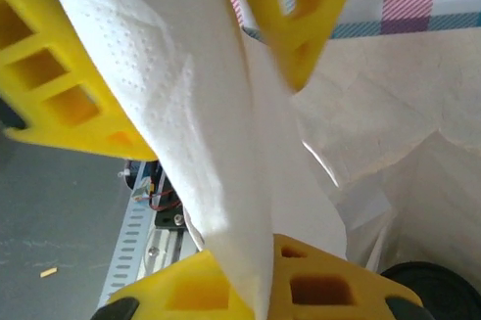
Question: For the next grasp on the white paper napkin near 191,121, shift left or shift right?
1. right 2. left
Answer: 2

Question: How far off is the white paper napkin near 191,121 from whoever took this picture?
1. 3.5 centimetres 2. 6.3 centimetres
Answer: 2

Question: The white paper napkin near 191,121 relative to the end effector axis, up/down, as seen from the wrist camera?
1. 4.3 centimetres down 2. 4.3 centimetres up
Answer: 2

